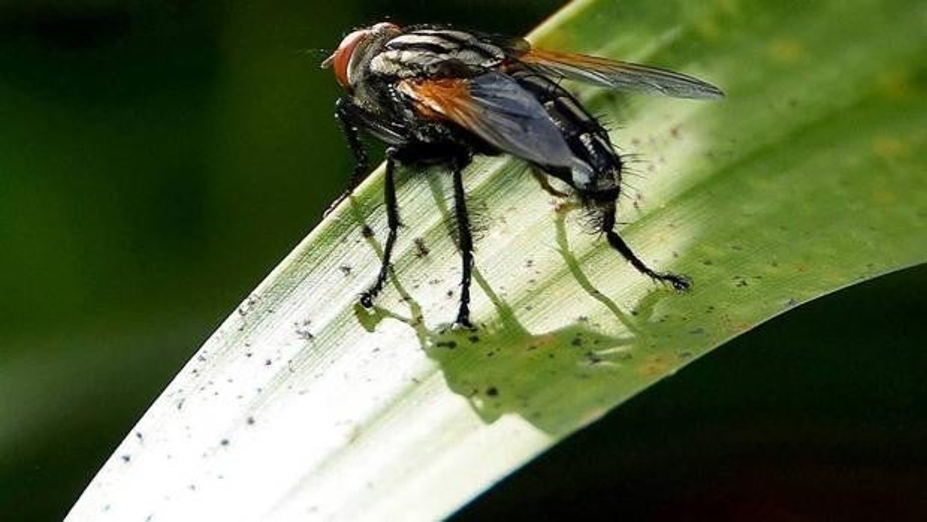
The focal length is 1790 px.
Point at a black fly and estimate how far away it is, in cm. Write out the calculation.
Pixel: (485, 118)
Edge pixels: (323, 65), (721, 94)
Size in the image = sqrt((721 - 323)**2 + (94 - 65)**2) = 399 px
True size ~ 1.3 cm
Depth = focal length * true size / size in the image = 1790 * 1.3 / 399 = 5.8 cm
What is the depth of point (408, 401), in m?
0.049
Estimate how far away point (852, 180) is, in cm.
5.2
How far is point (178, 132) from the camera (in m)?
0.065
